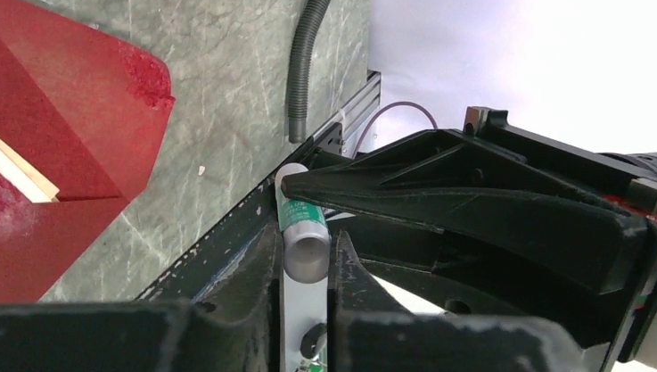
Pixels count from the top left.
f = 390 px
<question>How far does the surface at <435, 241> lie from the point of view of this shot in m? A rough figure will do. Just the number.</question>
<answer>0.16</answer>
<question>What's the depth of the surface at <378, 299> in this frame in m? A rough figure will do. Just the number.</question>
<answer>0.08</answer>
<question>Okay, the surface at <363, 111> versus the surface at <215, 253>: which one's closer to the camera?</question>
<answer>surface at <215, 253></answer>
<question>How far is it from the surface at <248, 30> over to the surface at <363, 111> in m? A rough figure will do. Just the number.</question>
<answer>0.38</answer>
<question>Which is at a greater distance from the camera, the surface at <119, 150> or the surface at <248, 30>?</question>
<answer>surface at <248, 30></answer>
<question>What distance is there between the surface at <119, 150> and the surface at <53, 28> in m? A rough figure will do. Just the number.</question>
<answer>0.09</answer>
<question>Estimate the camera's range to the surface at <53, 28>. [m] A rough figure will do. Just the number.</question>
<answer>0.23</answer>
